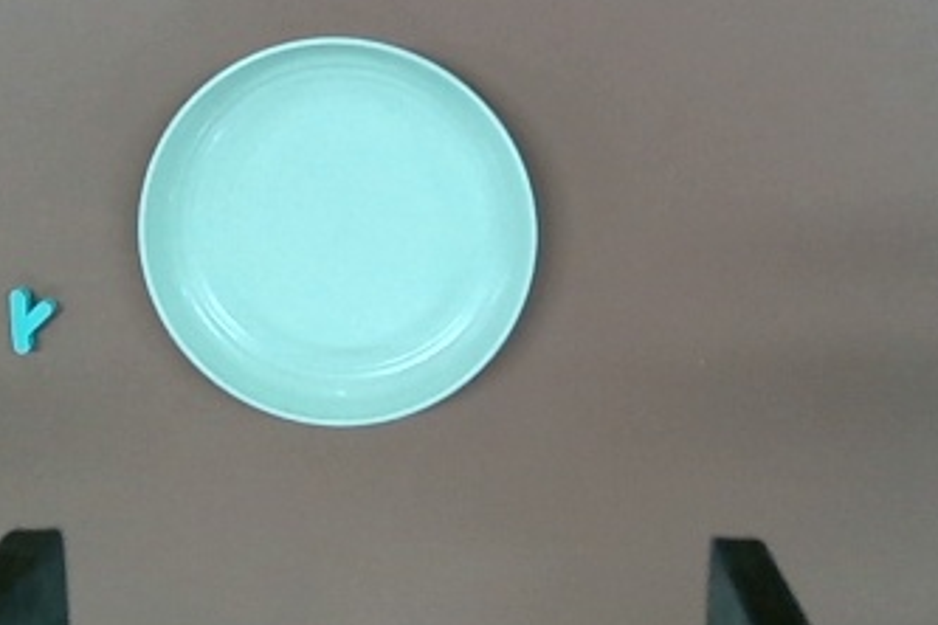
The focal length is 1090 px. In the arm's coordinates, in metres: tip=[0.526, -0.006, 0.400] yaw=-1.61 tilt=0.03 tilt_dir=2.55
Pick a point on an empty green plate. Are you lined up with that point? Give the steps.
Empty green plate: at (339, 232)
Spot straight below the gripper: (452, 170)
Gap right in the image ≈ -0.060 m
Gap up in the image ≈ -0.031 m
Image right, in the arm's axes = (cos(yaw), sin(yaw)) = (cos(-1.61), sin(-1.61)) = (-0.039, -0.999)
Image up, in the arm's axes = (-sin(yaw), cos(yaw)) = (0.999, -0.039)
Move = gap right × image right + gap up × image up = -0.060 × (-0.039, -0.999) + (-0.031) × (0.999, -0.039) = (-0.029, 0.061) m
New position = tip + move = (0.526, -0.006) + (-0.029, 0.061) = (0.497, 0.055) m
Length of the move = √((-0.029)² + 0.061²) = 0.068 m
Lined up (within 0.02 m)? 0.068 ≥ 0.02, so no
